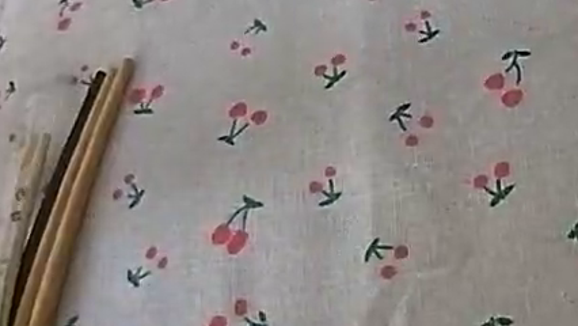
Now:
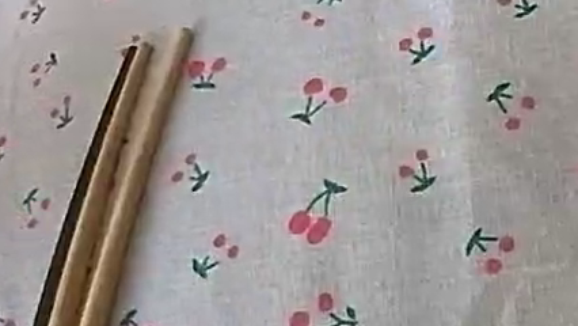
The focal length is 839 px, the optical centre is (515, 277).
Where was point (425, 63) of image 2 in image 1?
[337, 87]
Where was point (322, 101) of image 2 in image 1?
[245, 123]
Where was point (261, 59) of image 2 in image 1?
[193, 85]
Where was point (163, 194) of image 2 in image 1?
[104, 211]
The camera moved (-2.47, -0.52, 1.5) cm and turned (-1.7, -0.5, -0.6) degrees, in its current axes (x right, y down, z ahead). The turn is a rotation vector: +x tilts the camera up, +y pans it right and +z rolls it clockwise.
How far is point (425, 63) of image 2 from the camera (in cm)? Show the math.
Same point in image 1: (337, 87)
Lens distortion: too large to triangulate
Depth by eye ≈ 21.8 cm
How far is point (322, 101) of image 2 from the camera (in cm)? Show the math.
Same point in image 1: (245, 123)
Lens distortion: too large to triangulate
Depth by eye ≈ 22.0 cm
